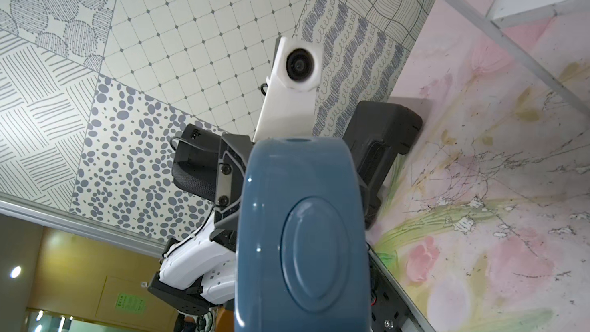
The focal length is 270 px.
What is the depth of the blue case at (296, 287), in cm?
7.5
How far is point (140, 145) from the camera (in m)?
0.617
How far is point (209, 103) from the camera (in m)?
0.614
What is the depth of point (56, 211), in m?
0.632
